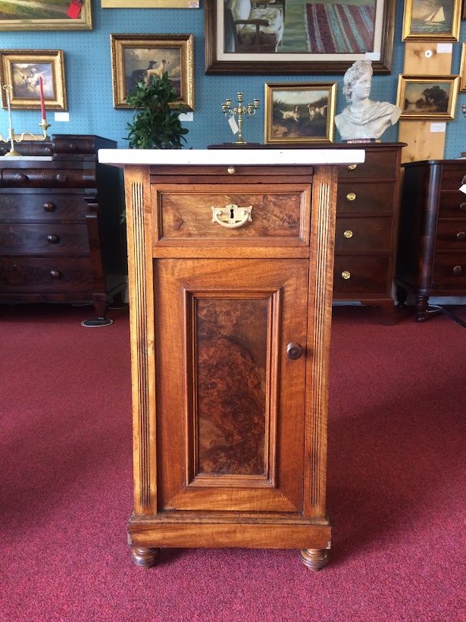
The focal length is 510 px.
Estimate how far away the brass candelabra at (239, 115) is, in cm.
368.9
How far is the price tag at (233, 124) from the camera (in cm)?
387.9
